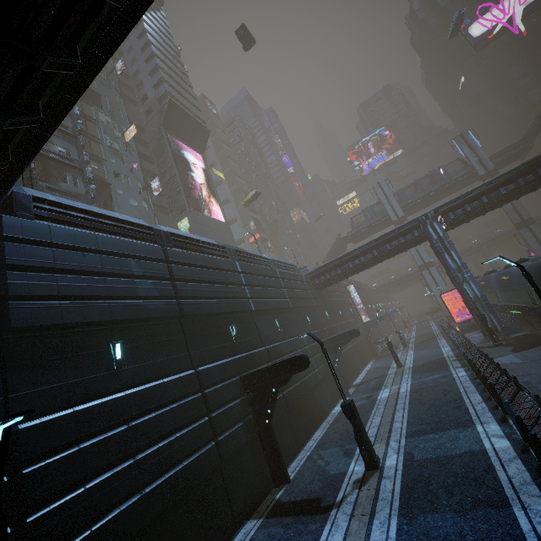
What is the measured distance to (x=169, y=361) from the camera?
10.8 meters

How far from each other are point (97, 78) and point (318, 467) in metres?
48.9

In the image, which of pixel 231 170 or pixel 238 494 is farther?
pixel 231 170

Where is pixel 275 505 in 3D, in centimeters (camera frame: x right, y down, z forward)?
(22, 922, 1059)

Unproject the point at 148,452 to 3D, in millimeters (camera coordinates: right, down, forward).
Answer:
(-3807, 5677, 8430)

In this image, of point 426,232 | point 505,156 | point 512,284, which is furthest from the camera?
point 505,156

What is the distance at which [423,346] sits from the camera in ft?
106

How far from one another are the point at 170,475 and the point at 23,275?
7581 millimetres

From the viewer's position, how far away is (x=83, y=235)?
9.93 m

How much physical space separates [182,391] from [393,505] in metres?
7.82

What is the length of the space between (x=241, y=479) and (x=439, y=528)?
7.25 metres

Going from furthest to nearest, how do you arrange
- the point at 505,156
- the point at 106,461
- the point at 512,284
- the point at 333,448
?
the point at 505,156
the point at 512,284
the point at 333,448
the point at 106,461

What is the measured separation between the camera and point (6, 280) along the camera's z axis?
744 cm

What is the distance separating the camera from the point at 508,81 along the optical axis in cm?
6756

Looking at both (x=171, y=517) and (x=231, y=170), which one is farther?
(x=231, y=170)

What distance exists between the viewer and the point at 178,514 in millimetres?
8547

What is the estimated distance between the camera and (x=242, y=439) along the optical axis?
1177cm

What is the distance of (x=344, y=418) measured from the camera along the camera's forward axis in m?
17.6

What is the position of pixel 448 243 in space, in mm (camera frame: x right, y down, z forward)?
(15973, -2466, 24281)

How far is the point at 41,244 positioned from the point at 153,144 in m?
39.2

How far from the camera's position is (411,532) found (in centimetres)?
694

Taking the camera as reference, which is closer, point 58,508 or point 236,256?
point 58,508

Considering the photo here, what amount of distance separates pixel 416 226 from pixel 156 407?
25510mm
